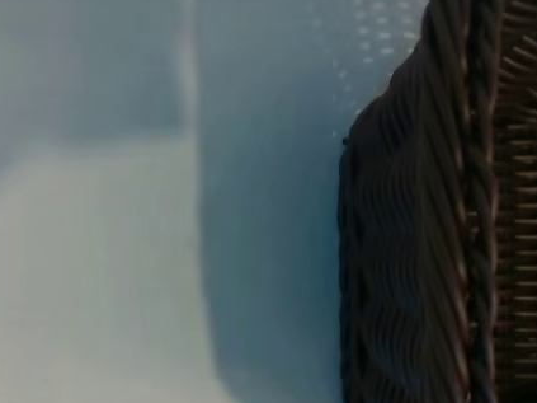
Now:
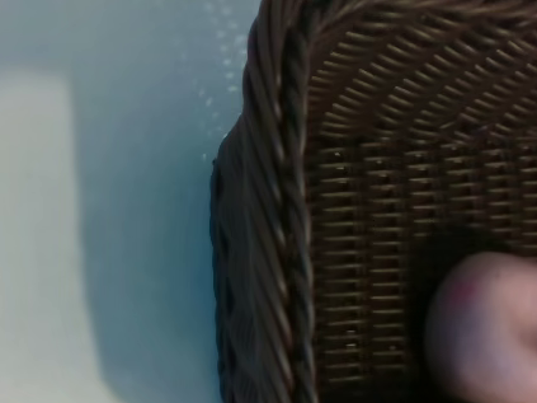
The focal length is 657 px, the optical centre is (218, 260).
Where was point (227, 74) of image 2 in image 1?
[363, 44]
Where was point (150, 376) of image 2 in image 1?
[267, 374]
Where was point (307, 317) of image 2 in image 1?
[489, 305]
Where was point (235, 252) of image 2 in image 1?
[376, 237]
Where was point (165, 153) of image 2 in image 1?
[293, 128]
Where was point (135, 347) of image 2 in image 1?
[252, 341]
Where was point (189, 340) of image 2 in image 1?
[310, 336]
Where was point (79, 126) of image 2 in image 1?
[205, 95]
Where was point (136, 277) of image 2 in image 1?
[257, 264]
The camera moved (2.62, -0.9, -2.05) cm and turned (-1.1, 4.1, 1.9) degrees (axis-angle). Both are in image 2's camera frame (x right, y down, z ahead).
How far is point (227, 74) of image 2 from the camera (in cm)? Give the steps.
In image 1: (363, 44)
Lens distortion: small
Without the rotation = (363, 44) rotated by (1.1, -4.1, -1.9) degrees = (308, 29)
Disparity in x = 308 - 227 = 81 px
Pixels from centre = 308 - 218 = 90 px
Depth = (focal length * move right - pixels from centre * move ahead) / disparity = (657 * 2.62 - 90 * (-2.05)) / 81 = (1721.34 - (-184.5)) / 81 = 1905.84 / 81 = 23.5 cm
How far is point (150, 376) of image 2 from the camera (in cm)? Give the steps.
In image 1: (267, 374)
Lens distortion: small
Without the rotation = (267, 374) rotated by (1.1, -4.1, -1.9) degrees = (223, 360)
Disparity in x = 223 - 150 = 73 px
Pixels from centre = 223 - 218 = 5 px
Depth = (focal length * move right - pixels from centre * move ahead) / disparity = (657 * 2.62 - 5 * (-2.05)) / 73 = (1721.34 - (-10.25)) / 73 = 1731.59 / 73 = 23.7 cm
